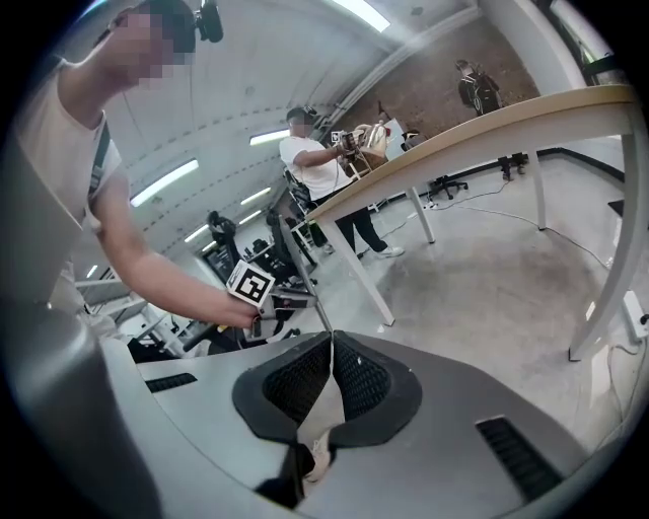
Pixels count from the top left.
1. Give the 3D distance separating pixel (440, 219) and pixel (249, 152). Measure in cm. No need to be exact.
360
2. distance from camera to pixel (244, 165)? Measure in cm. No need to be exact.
293
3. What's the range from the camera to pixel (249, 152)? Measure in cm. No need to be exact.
262
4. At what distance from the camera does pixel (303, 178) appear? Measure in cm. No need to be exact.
109
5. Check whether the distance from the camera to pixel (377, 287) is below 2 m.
Yes
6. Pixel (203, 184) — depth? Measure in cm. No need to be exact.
248
